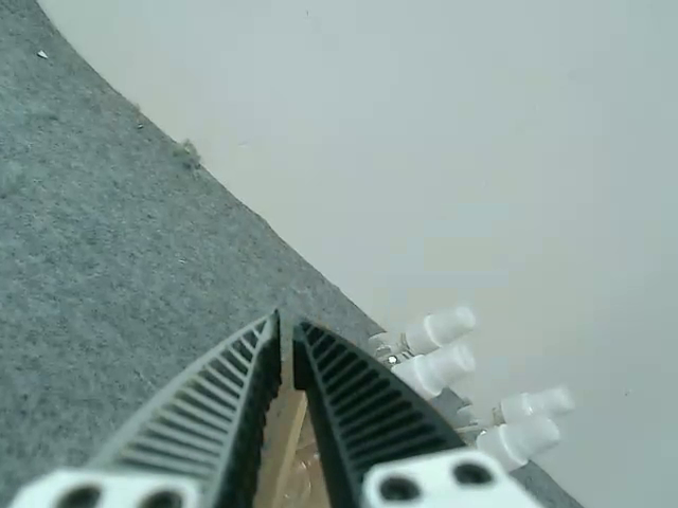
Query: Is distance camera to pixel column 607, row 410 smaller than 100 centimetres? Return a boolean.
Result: true
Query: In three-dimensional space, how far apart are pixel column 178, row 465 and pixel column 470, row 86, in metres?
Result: about 0.416 metres
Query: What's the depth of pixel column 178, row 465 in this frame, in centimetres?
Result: about 8.0 centimetres
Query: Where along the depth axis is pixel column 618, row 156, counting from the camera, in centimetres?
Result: about 41.4 centimetres
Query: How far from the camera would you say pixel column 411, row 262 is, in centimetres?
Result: about 48.8 centimetres
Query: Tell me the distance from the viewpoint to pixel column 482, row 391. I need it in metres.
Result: about 0.525 metres
